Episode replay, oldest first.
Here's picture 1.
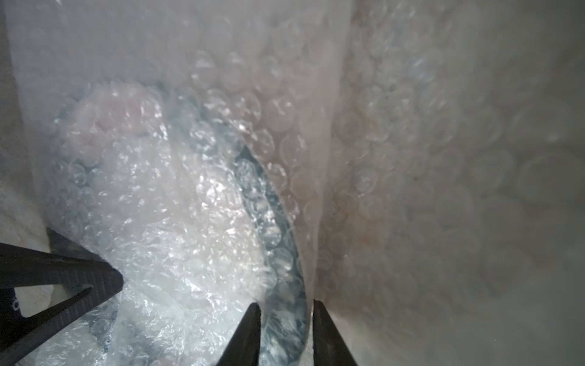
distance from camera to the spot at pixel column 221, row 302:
10.8 centimetres
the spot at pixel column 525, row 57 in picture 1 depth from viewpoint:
6.1 centimetres
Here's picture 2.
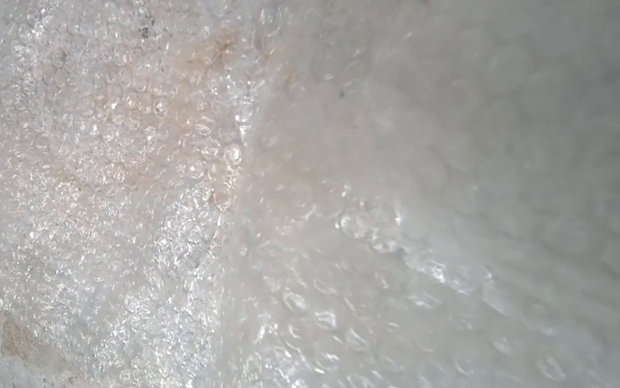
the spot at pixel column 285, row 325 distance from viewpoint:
20.1 centimetres
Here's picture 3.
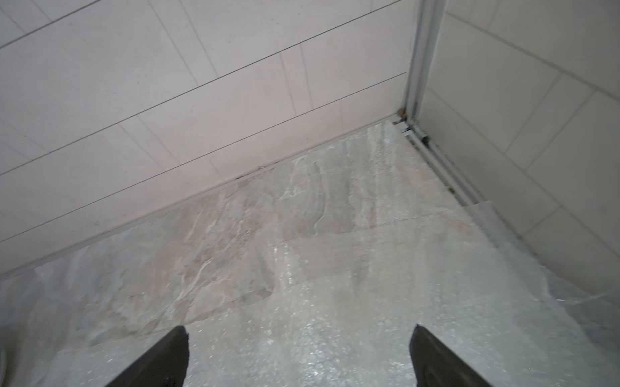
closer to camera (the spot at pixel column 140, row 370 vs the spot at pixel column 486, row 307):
the spot at pixel column 140, row 370
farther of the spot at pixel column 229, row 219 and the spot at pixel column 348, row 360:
the spot at pixel column 229, row 219
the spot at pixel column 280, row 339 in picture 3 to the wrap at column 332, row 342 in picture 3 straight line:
7.7 centimetres
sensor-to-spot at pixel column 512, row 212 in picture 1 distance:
6.8 centimetres
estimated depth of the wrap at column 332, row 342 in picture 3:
31.1 centimetres
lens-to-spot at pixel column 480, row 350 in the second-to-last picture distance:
17.8 centimetres
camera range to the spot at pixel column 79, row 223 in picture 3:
46.5 centimetres
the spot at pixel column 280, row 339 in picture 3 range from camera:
32.5 centimetres
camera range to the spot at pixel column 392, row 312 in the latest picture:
31.7 centimetres
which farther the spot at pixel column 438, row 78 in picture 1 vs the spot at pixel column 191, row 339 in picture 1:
the spot at pixel column 191, row 339 in picture 1
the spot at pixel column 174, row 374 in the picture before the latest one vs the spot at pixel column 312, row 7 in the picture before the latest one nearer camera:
the spot at pixel column 312, row 7 in the picture before the latest one
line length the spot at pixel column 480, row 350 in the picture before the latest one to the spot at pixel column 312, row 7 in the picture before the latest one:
12.9 centimetres
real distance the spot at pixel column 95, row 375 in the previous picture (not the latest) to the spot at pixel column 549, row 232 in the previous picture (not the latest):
23.4 centimetres
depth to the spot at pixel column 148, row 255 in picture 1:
10.9 centimetres
